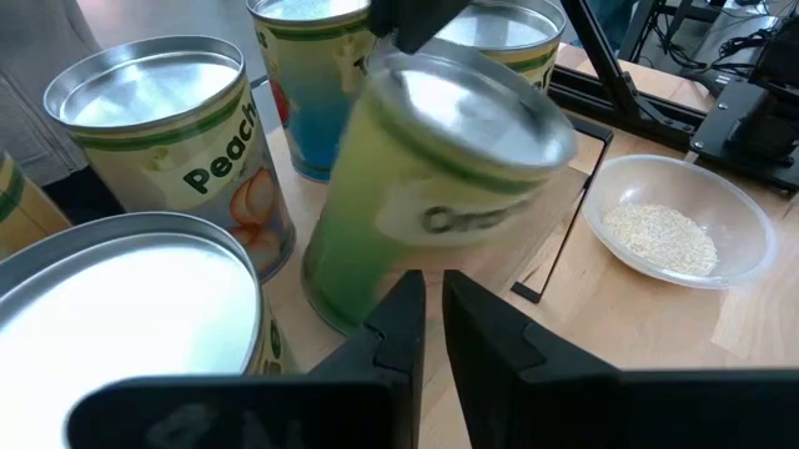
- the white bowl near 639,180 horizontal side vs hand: right
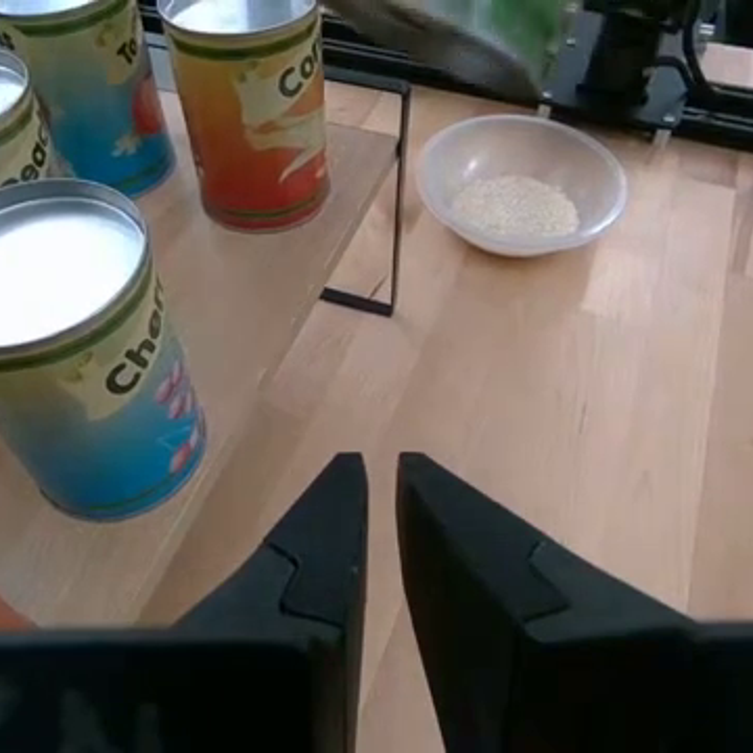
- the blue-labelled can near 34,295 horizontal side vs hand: left
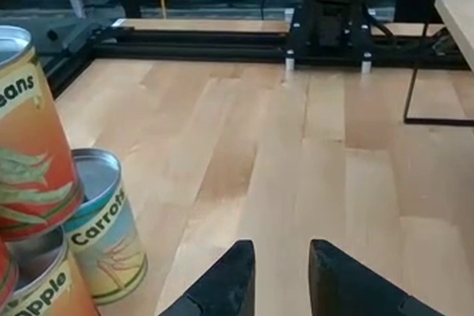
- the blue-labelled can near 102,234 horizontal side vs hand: left
